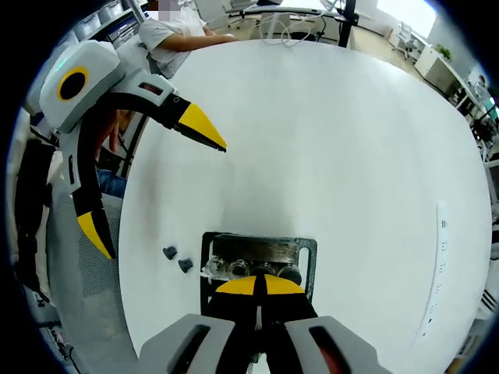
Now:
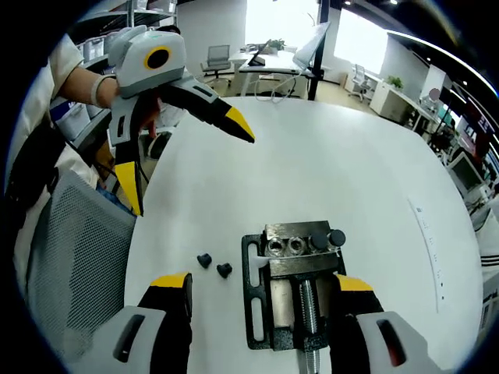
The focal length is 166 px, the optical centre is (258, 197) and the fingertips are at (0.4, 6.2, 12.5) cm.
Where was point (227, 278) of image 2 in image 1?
[186, 273]
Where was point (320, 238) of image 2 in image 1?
[268, 269]
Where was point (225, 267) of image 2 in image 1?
[184, 264]
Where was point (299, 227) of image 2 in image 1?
[254, 246]
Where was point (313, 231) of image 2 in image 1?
[269, 252]
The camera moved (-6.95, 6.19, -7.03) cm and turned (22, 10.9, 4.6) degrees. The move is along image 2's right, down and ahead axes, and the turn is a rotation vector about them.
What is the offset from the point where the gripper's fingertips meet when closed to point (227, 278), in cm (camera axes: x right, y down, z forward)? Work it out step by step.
Same point in image 1: (186, 273)
Lens distortion: too large to triangulate
Depth ≈ 18.7 cm
Right of the camera ≈ -3.8 cm
Down from the camera ≈ 10.1 cm
From the fingertips = (right, down, depth) - fingertips = (-3.8, 10.1, 18.7) - (0.4, 6.2, 12.5) = (-4.2, 3.9, 6.2) cm
Between the fingers? no
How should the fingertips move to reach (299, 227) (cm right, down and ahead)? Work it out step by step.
Same point in image 1: (254, 246)
Lens distortion: small
Corrected for the turn = (254, 246) rotated by (-22, -10.9, -4.6) degrees = (225, 333)
Parallax in y = 333 - 227 = 106 px
Pixels from centre = 333 - 197 = 136 px
Depth = (focal length * move down - pixels from centre * move ahead) / parallax = (166 * 6.19 - 136 * (-7.03)) / 106 = (1027.54 - (-956.08)) / 106 = 1983.62 / 106 = 18.7 cm
Right of the camera ≈ 4.9 cm
Down from the camera ≈ 3.5 cm
From the fingertips = (right, down, depth) - fingertips = (4.9, 3.5, 18.7) - (0.4, 6.2, 12.5) = (4.5, -2.7, 6.2) cm
Between the fingers? no
